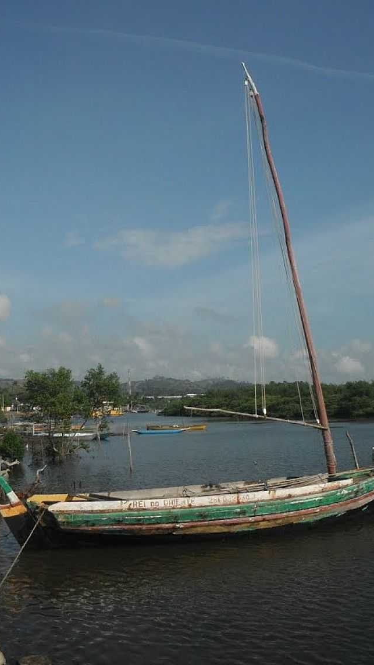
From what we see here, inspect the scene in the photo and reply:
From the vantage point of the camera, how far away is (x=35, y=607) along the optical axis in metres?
18.1

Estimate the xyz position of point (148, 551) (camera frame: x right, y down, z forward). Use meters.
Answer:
(-1.55, 8.79, 23.20)

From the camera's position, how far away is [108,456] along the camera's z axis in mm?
65282

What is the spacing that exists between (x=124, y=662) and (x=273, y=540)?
37.2 feet

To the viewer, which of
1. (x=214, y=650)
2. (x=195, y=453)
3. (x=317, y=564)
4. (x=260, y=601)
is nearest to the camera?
(x=214, y=650)

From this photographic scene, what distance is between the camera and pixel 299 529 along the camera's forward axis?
24961 millimetres

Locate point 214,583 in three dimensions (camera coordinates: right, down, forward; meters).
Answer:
(0.92, 8.48, 19.49)

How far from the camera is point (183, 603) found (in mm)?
17894

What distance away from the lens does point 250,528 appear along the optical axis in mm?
23952

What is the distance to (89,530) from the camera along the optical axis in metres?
22.7

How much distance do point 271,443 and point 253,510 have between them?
164ft

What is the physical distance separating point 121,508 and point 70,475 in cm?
2747

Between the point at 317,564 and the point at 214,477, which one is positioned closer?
the point at 317,564

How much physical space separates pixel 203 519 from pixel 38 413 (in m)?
46.8

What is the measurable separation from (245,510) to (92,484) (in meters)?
21.9

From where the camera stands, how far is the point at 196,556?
22541 mm

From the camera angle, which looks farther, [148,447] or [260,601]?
[148,447]

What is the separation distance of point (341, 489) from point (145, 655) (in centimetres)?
1355

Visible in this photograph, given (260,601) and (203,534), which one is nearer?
(260,601)

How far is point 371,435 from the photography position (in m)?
76.5

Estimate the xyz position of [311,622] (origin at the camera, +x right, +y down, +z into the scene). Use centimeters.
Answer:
(342, 801, 1590)

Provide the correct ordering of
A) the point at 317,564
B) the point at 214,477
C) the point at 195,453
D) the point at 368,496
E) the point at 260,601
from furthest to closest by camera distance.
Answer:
the point at 195,453, the point at 214,477, the point at 368,496, the point at 317,564, the point at 260,601

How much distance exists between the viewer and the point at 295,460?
52621 millimetres
